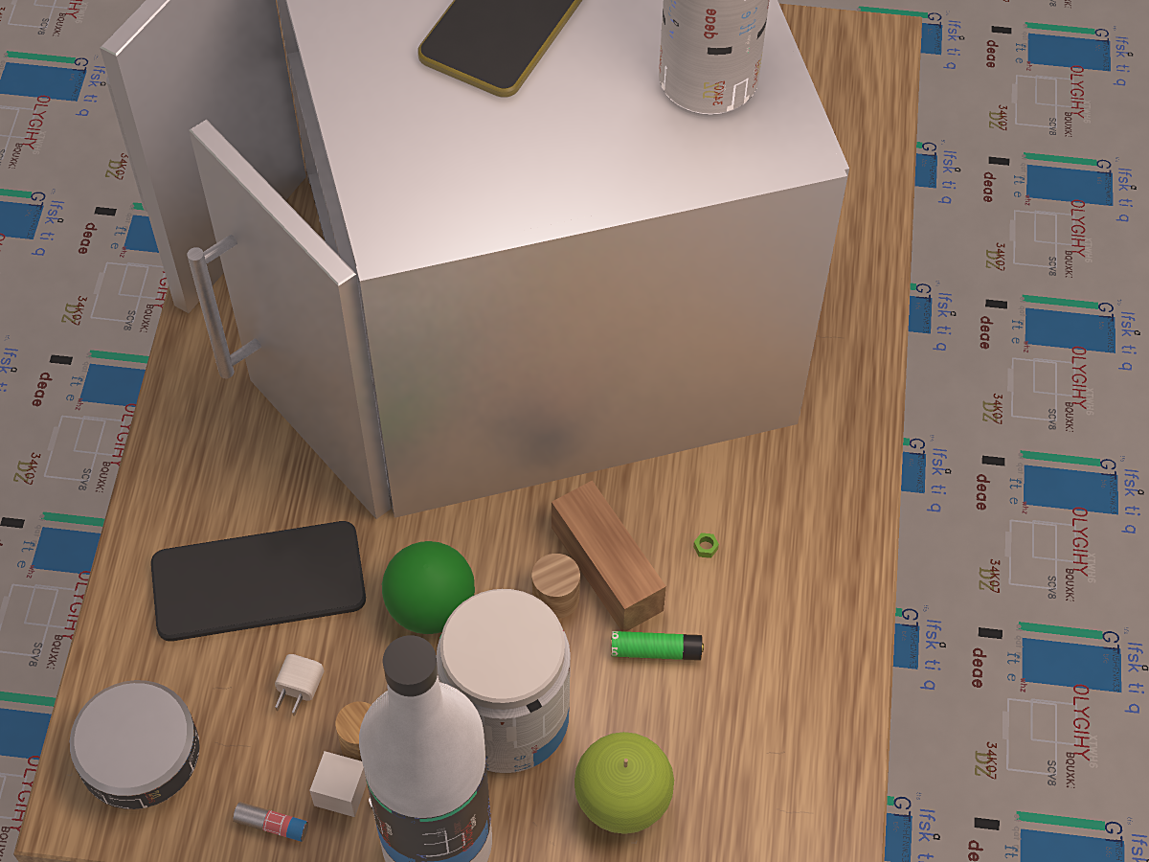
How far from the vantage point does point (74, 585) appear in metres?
2.397

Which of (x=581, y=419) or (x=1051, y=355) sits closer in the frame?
(x=581, y=419)

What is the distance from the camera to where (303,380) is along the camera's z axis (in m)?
1.446

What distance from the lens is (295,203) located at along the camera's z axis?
1.663 m

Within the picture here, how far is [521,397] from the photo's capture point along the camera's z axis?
141.7 cm

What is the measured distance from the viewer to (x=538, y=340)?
1.360 metres

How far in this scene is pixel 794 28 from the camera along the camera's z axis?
1764mm

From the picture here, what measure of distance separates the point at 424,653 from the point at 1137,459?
157.5cm

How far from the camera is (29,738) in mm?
2298

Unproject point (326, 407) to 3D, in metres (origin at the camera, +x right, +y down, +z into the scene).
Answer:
(-0.177, -0.017, 1.439)

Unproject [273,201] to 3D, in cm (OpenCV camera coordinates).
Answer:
(-19.1, -14.5, 127.9)

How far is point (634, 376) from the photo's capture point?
143.3 cm

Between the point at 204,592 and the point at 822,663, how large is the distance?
45.2 centimetres

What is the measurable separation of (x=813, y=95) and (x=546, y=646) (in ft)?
1.321

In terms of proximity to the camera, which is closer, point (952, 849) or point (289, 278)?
point (289, 278)

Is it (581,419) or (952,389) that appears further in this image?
(952,389)

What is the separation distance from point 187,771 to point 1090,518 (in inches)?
54.81

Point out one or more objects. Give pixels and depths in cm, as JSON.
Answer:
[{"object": "phone", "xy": [257, 580], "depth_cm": 147.8}, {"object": "jar", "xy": [509, 674], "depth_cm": 131.6}]
